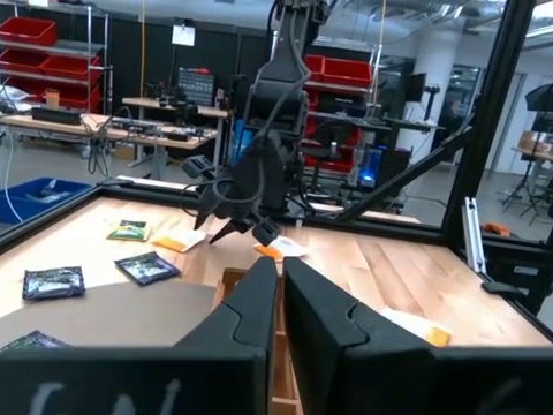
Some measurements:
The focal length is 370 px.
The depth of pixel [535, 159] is 472 cm.
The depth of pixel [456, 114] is 471 cm.
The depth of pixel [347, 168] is 394 cm.
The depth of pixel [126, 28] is 433 cm.
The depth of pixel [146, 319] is 39 cm.
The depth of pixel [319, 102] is 410 cm.
